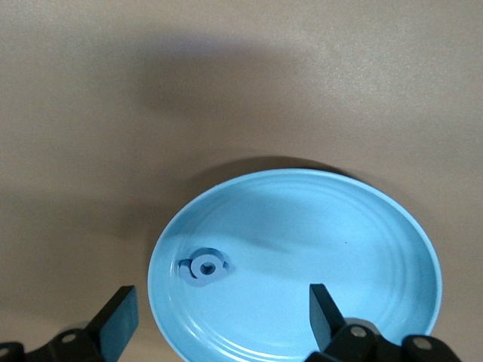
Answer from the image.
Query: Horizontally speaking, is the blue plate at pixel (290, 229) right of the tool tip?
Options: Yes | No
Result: Yes
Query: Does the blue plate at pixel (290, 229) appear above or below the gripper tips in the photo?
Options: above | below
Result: above
